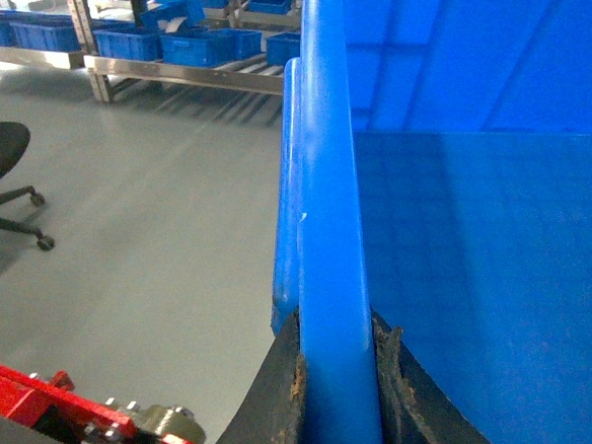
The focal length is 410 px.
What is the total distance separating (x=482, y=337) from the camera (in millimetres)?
236

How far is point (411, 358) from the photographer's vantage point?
0.08 m

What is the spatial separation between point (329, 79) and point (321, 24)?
37 millimetres

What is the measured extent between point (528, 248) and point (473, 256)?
0.04 metres

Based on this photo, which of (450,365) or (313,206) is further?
(450,365)

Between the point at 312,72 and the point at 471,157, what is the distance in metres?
0.22

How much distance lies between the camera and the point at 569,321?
0.811 ft

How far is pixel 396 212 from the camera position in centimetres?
27.6

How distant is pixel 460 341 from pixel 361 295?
0.18 metres

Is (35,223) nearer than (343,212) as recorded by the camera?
No

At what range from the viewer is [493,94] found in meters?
0.30

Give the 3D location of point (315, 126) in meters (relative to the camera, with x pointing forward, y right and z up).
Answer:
(0.116, 0.006, 0.027)

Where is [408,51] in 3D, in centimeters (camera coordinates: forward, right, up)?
(26.6, 7.2, 11.0)

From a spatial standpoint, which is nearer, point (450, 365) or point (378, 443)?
point (378, 443)

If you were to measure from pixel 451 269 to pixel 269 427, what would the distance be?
0.22 m

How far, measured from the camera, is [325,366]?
3.11 inches

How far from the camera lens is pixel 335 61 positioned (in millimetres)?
135

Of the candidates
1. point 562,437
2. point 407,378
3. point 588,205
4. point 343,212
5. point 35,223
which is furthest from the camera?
point 35,223

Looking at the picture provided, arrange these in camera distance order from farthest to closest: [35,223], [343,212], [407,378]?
[35,223] → [343,212] → [407,378]

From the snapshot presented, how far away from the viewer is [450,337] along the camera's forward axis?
0.24 meters

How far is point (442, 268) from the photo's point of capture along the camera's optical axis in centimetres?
25.7

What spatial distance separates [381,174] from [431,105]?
0.218 ft

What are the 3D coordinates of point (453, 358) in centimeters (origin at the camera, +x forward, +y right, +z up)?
(23.1, 9.0, -7.8)
